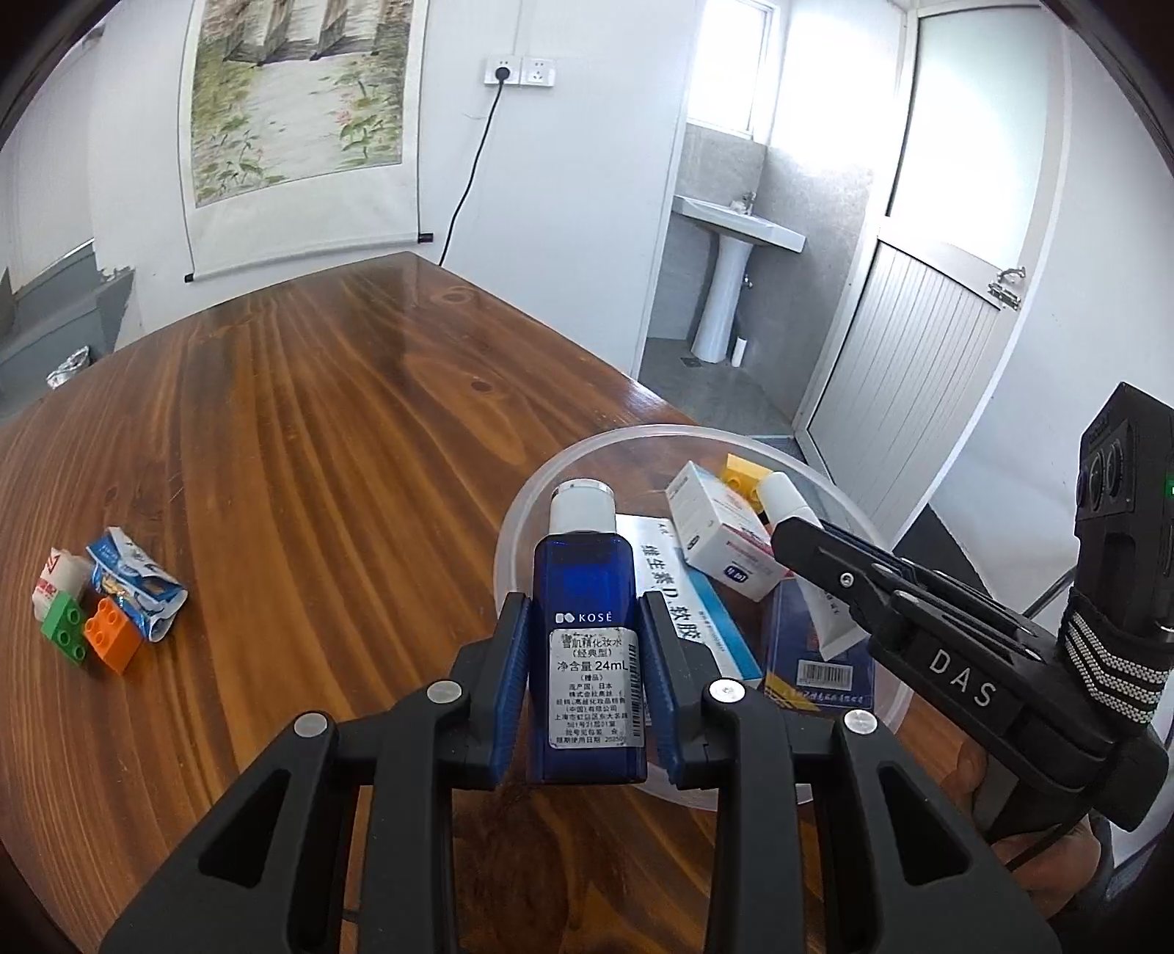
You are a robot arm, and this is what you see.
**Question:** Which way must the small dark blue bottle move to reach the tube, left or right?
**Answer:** right

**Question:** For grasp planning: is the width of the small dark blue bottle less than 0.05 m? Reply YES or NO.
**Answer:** YES

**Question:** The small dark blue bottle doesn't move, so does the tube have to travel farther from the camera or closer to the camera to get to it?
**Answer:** closer

